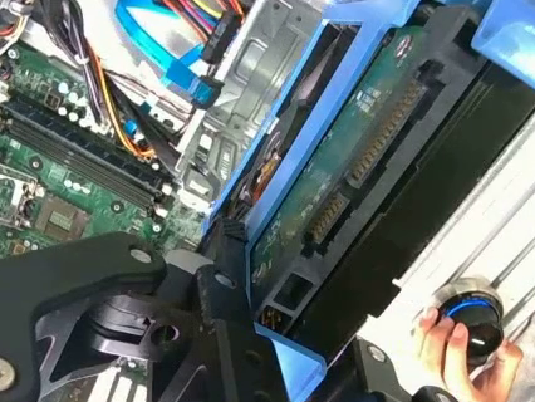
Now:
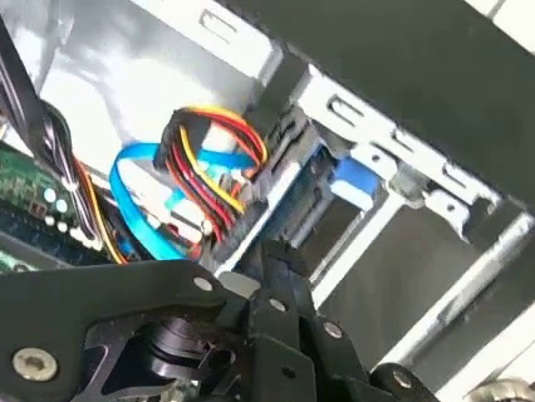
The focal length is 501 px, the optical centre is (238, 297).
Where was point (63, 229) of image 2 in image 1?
[73, 118]
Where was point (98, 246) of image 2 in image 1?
[104, 131]
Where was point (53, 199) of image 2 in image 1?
[66, 91]
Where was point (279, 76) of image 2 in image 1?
out of view
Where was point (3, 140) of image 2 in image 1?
[24, 34]
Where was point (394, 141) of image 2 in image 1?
out of view
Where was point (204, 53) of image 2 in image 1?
out of view
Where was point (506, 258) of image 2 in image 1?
hidden
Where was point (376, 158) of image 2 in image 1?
out of view
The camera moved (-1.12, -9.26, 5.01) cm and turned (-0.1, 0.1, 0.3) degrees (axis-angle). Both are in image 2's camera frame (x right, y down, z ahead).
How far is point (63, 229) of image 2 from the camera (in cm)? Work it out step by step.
Match in image 1: (73, 118)
Lens distortion: small
With the camera's turn undone = (73, 118) rotated by (0.1, -0.1, -0.3) degrees = (71, 118)
Parallax in y = 118 - 229 = -111 px
Pixels from centre = 118 - 297 = -179 px
Depth = (focal length · move down - pixels from centre · move ahead) / parallax = (501 · (-9.26) - (-179) · 5.01) / (-111) = (-4639.26 - (-896.79)) / (-111) = -3742.47 / (-111) = 33.7 cm
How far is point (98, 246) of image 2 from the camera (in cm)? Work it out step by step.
Match in image 1: (104, 131)
Lens distortion: small
With the camera's turn undone = (104, 131) rotated by (0.1, -0.1, -0.3) degrees = (102, 131)
Parallax in y = 131 - 246 = -115 px
Pixels from centre = 131 - 297 = -166 px
Depth = (focal length · move down - pixels from centre · move ahead) / parallax = (501 · (-9.26) - (-166) · 5.01) / (-115) = (-4639.26 - (-831.66)) / (-115) = -3807.6 / (-115) = 33.1 cm
